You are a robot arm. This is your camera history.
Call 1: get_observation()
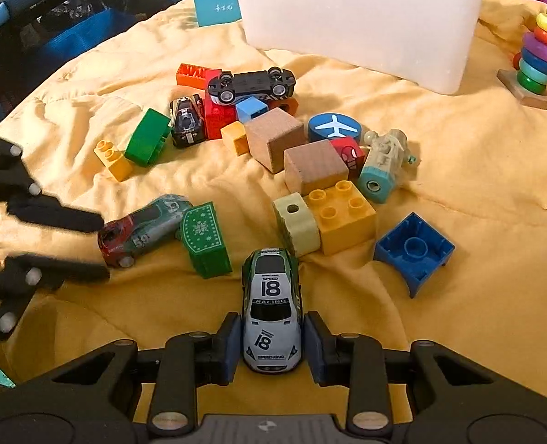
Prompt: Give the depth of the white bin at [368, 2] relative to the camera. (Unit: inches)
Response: 9.4 inches

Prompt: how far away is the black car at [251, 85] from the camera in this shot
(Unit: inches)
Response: 9.2 inches

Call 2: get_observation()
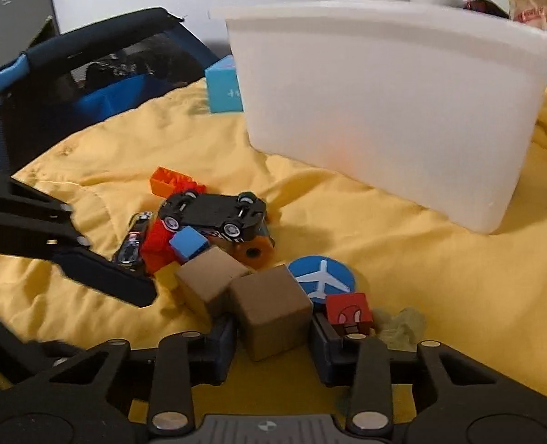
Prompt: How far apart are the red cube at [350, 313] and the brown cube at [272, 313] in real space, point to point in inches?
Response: 1.6 inches

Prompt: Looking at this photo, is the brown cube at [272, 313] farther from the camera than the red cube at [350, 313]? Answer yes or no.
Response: no

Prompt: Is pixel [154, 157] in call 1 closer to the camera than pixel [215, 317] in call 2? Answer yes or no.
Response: no

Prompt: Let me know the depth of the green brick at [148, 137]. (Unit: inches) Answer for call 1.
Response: 8.8 inches

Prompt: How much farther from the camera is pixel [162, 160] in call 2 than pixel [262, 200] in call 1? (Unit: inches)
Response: 4.0 inches

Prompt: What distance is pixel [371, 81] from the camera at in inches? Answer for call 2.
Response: 7.6 inches

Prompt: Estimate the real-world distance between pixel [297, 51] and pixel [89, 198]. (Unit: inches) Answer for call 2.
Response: 8.4 inches

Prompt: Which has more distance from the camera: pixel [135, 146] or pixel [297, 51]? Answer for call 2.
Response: pixel [135, 146]

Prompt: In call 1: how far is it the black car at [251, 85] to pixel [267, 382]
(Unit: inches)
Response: 7.6 inches

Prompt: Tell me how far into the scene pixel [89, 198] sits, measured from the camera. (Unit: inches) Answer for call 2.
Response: 10.8 inches

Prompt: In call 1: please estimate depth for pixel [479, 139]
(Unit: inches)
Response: 8.7 inches

